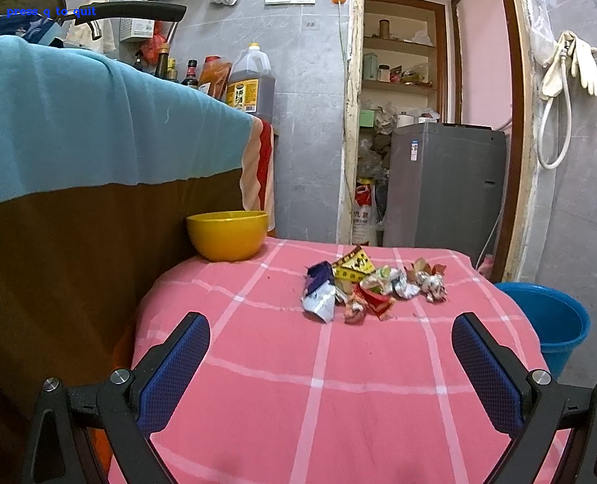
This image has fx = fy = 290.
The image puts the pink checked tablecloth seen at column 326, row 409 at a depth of 18.6 cm.
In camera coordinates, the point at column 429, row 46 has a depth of 167.6 cm.
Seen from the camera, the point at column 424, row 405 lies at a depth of 17.9 cm.
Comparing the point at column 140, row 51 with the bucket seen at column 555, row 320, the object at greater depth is the point at column 140, row 51.
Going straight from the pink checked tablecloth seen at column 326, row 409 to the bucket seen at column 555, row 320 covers 59.4 cm.
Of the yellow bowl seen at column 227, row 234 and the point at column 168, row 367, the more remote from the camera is the yellow bowl seen at column 227, row 234.
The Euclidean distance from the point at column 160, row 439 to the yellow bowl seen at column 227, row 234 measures 29.4 cm.
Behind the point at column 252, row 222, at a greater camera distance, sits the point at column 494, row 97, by 77.6 cm.
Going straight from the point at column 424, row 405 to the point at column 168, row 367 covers 19.0 cm.
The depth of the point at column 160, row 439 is 14.7 cm.
